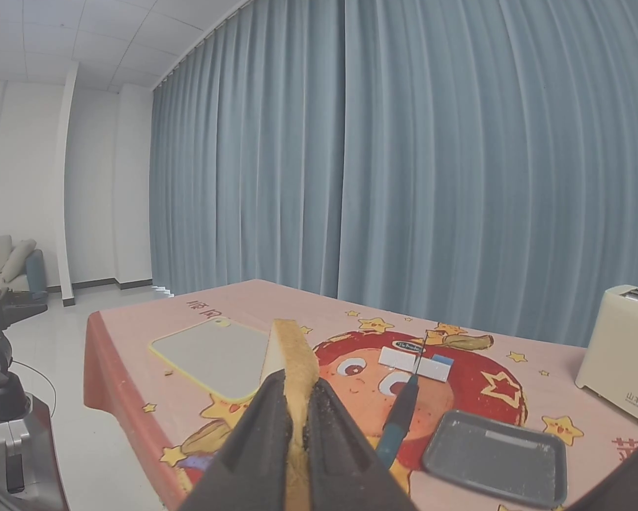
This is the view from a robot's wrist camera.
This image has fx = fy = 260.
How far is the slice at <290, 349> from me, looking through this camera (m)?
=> 0.098 m
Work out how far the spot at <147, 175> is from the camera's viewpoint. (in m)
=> 2.974 m
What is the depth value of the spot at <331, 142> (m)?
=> 1.220 m
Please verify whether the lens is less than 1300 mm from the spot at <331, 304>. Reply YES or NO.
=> YES
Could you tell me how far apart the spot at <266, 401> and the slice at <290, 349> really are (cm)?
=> 2.6 cm
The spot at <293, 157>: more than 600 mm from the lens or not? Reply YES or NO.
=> YES
